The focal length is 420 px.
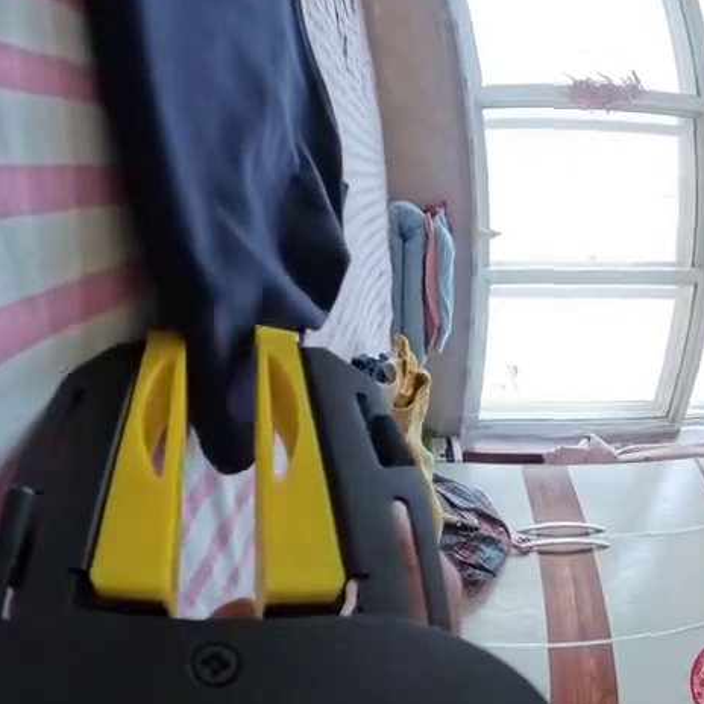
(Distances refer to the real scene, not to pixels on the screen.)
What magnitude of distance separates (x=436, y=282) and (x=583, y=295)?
115.8 centimetres

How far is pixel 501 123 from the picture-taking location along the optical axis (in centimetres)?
211.8

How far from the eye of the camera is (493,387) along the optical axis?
2.56m

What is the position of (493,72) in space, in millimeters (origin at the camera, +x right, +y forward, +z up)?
(869, 2022, 1463)

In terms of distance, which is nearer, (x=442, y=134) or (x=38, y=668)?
(x=38, y=668)

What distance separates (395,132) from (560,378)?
1.69 m

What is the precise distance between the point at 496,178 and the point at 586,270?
72.8 centimetres

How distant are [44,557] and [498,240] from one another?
249.9 cm

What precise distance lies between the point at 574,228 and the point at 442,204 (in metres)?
0.84

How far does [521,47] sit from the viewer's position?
1.97 metres

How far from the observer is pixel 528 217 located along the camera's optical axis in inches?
88.94

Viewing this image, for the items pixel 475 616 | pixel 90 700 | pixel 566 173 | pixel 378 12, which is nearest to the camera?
pixel 90 700

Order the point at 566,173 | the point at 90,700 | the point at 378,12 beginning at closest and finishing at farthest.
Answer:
1. the point at 90,700
2. the point at 378,12
3. the point at 566,173

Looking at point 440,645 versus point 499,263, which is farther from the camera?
point 499,263

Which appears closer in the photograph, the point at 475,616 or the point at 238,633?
the point at 238,633

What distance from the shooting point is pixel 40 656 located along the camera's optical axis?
0.117ft

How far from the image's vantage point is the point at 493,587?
1.40 meters

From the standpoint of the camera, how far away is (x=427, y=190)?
2070 millimetres

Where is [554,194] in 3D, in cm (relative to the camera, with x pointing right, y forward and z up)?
(116.7, 221.0, 82.6)

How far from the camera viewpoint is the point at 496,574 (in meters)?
1.44

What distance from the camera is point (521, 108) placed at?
2.09 meters

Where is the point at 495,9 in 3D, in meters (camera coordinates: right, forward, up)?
(0.939, 1.897, 1.814)

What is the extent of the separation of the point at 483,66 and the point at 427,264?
1268 millimetres
